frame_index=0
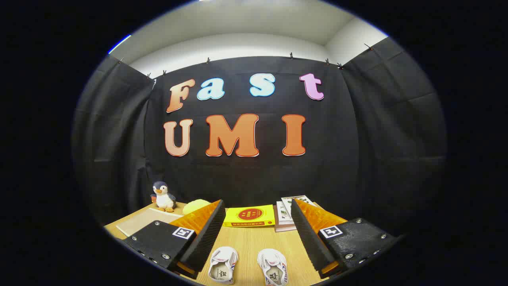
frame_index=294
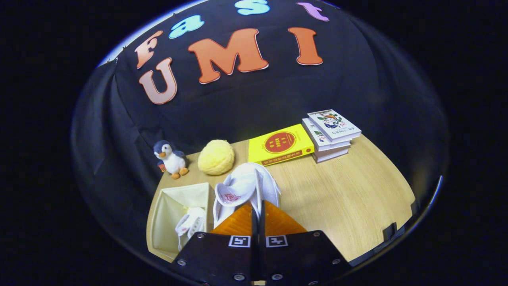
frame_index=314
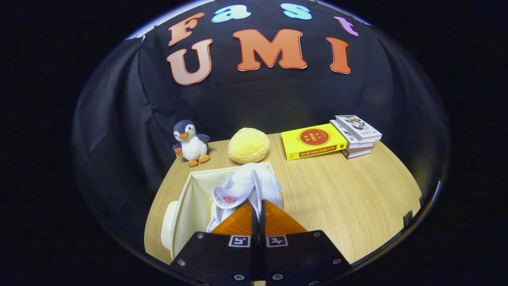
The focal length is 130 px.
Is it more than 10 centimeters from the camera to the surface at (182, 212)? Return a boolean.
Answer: true
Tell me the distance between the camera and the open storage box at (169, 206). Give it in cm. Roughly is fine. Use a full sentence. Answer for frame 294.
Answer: Along the camera's viewing axis, the open storage box at (169, 206) is 29 centimeters out.
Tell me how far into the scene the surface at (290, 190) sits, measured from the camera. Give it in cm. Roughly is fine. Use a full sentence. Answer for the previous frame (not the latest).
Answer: The depth of the surface at (290, 190) is 39 centimeters.
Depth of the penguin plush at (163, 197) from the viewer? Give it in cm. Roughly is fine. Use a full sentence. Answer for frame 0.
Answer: The camera's distance to the penguin plush at (163, 197) comes out to 56 centimeters.
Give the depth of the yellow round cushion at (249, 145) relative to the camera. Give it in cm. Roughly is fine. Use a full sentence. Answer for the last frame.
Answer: The yellow round cushion at (249, 145) appears at a camera distance of 45 centimeters.
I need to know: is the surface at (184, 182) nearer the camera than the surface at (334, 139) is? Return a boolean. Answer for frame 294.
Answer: false
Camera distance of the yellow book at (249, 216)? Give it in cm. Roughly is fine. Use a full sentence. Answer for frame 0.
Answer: Along the camera's viewing axis, the yellow book at (249, 216) is 55 centimeters out.
